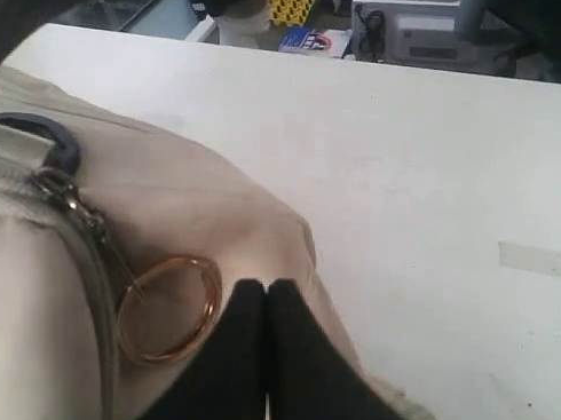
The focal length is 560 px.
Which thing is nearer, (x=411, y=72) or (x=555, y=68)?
(x=411, y=72)

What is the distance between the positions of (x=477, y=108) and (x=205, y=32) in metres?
1.341

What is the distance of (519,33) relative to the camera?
109.9 centimetres

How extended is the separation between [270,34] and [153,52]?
129.1 centimetres

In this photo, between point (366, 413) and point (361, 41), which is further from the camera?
point (361, 41)

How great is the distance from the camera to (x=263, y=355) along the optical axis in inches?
3.59

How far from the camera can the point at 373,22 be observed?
67.39 inches

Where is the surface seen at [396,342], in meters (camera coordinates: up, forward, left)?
(-0.075, 0.332, -0.066)

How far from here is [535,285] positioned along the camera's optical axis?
350 millimetres

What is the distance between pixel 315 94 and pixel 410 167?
13.3 centimetres

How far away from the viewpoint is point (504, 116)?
0.471 metres

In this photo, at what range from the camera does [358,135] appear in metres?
0.474

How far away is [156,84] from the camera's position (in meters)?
0.570

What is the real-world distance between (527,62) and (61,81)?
0.908 m

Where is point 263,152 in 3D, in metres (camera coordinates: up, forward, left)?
(0.048, 0.471, 0.014)

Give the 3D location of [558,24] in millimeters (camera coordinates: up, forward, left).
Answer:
(310, 946, -461)

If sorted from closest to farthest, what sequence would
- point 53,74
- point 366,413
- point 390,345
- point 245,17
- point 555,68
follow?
point 366,413 < point 390,345 < point 53,74 < point 555,68 < point 245,17

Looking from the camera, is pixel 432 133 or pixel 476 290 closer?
pixel 476 290

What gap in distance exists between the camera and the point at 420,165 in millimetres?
439

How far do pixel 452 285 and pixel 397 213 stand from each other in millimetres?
69

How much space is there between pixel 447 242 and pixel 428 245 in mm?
12

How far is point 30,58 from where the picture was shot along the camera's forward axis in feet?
2.110

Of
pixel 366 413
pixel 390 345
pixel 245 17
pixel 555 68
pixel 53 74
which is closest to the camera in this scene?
pixel 366 413
